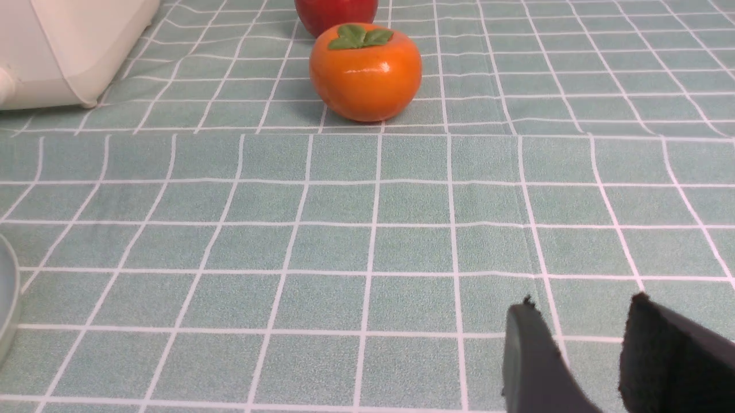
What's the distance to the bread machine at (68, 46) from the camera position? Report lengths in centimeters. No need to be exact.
Approx. 38 centimeters

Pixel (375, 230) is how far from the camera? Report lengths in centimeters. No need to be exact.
Approx. 32 centimeters

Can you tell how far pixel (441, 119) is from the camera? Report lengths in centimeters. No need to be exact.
Approx. 41 centimeters

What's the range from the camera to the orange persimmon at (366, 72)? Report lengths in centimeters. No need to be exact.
Approx. 36 centimeters

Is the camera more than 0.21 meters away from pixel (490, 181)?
Yes

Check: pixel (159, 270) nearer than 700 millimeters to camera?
Yes

